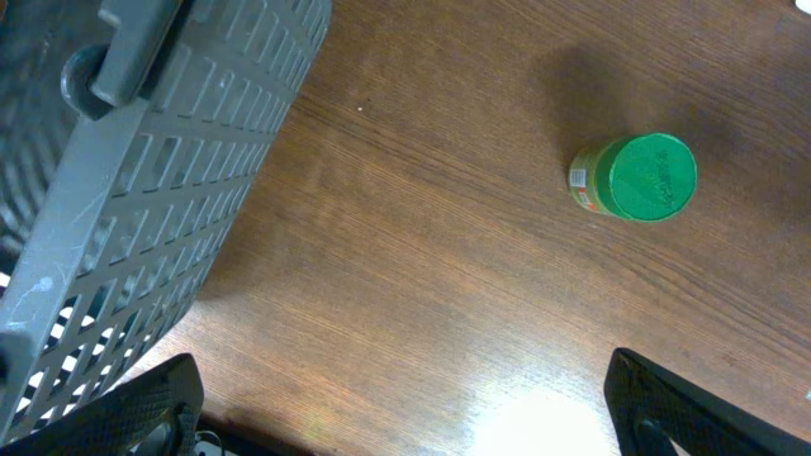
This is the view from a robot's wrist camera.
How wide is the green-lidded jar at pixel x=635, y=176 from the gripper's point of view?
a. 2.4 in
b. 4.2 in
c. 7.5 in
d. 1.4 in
a

